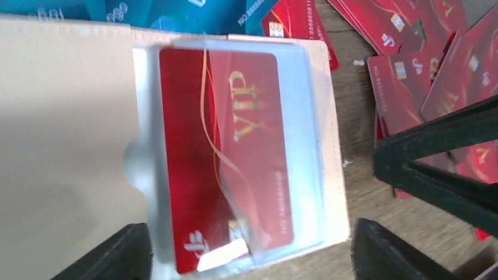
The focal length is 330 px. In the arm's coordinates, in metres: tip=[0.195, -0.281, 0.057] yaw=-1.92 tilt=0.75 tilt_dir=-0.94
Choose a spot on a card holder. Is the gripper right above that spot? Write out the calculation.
Card holder: at (56, 170)
Spot straight below the gripper: (210, 225)
Gap right in the image ≈ -0.054 m
Gap up in the image ≈ 0.022 m
Image right, in the arm's axes = (cos(yaw), sin(yaw)) = (cos(-1.92), sin(-1.92)) = (-0.342, -0.940)
Image up, in the arm's axes = (-sin(yaw), cos(yaw)) = (0.940, -0.342)
Move = gap right * image right + gap up * image up = -0.054 * (-0.342, -0.940) + 0.022 * (0.940, -0.342) = (0.039, 0.043) m
New position = tip + move = (0.195, -0.281) + (0.039, 0.043) = (0.234, -0.238) m
Length of the move = sqrt(0.039^2 + 0.043^2) = 0.058 m
Lined up (within 0.02 m)? 0.058 >= 0.02, so no
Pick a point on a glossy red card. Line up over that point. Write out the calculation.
Glossy red card: at (223, 154)
Spot straight below the gripper: (210, 225)
Gap right in the image ≈ 0.005 m
Gap up in the image ≈ 0.028 m
Image right, in the arm's axes = (cos(yaw), sin(yaw)) = (cos(-1.92), sin(-1.92)) = (-0.342, -0.940)
Image up, in the arm's axes = (-sin(yaw), cos(yaw)) = (0.940, -0.342)
Move = gap right * image right + gap up * image up = 0.005 * (-0.342, -0.940) + 0.028 * (0.940, -0.342) = (0.025, -0.014) m
New position = tip + move = (0.195, -0.281) + (0.025, -0.014) = (0.220, -0.295) m
Length of the move = sqrt(0.025^2 + (-0.014)^2) = 0.029 m
Already lined up (within 0.02 m)? 0.029 >= 0.02, so no
